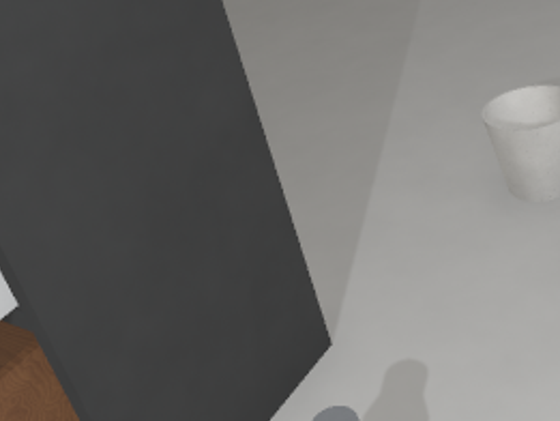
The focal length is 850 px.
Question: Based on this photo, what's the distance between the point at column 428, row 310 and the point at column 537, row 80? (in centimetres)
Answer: Approx. 42.5 cm

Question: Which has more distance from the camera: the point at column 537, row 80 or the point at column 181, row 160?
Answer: The point at column 537, row 80

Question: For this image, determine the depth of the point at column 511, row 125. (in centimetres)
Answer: Approx. 84.0 cm

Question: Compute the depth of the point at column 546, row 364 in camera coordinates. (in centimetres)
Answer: Approx. 63.9 cm

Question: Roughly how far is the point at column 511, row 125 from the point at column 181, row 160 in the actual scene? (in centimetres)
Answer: Approx. 41.1 cm

